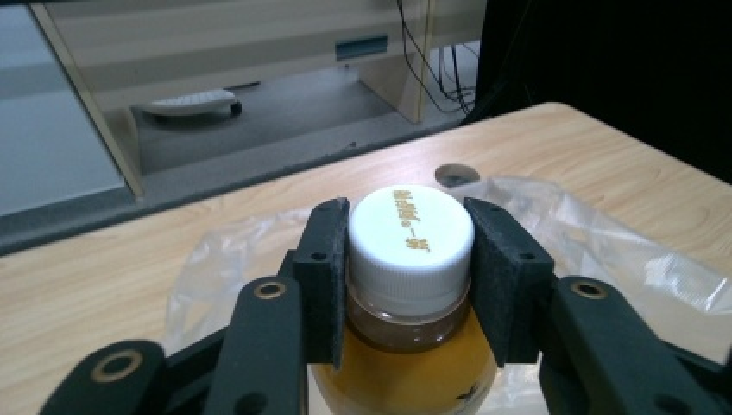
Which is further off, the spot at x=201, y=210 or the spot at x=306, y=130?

The spot at x=306, y=130.

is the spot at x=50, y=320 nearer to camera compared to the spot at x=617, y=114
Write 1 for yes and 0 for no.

1

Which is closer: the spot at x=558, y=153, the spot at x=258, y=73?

The spot at x=558, y=153.

